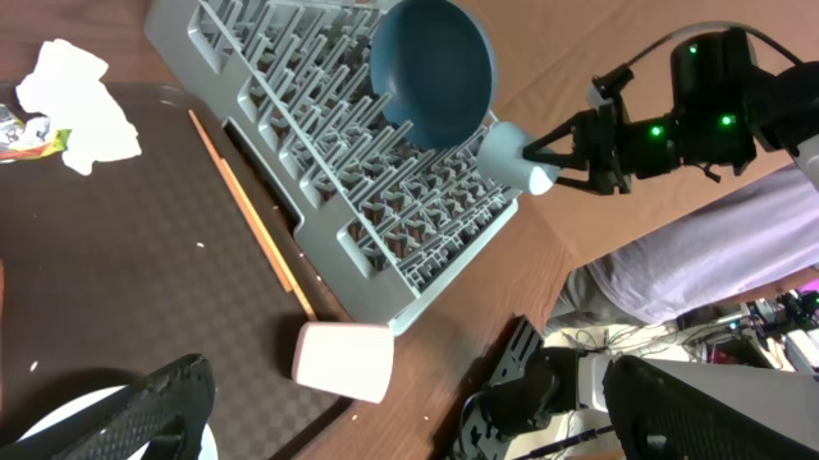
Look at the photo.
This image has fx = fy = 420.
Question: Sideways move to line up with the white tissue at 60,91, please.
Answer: Should be 31.7 cm left.

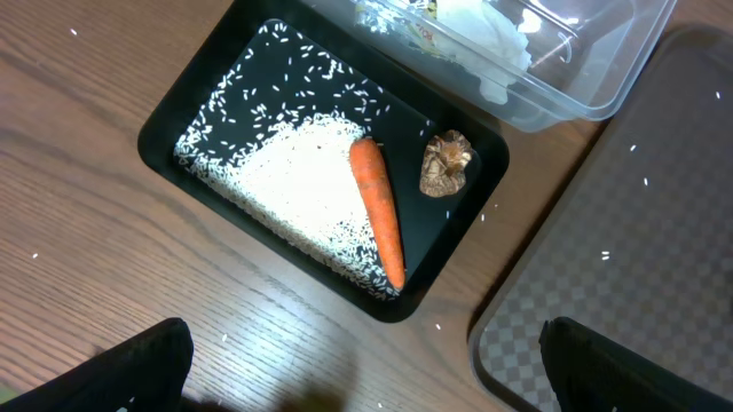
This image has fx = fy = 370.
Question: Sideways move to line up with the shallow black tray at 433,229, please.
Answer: Should be 6.0 cm right.

